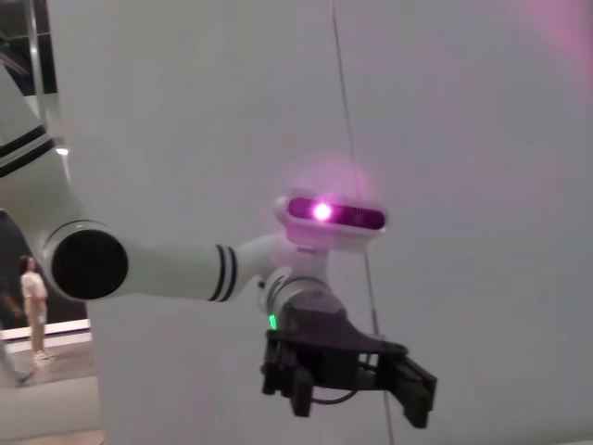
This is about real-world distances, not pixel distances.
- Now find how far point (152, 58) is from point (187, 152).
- about 13.4 centimeters
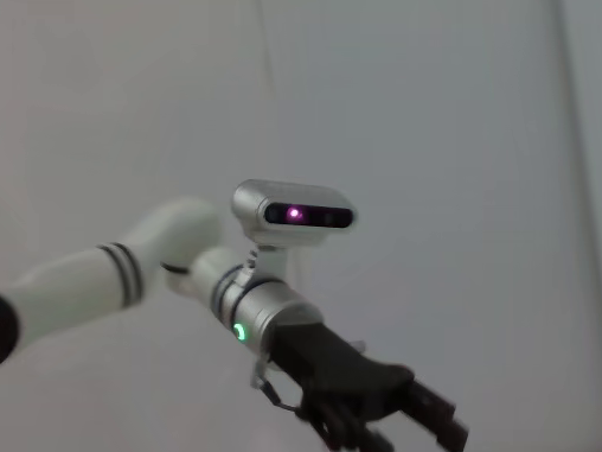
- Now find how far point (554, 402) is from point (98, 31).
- about 70.5 centimeters
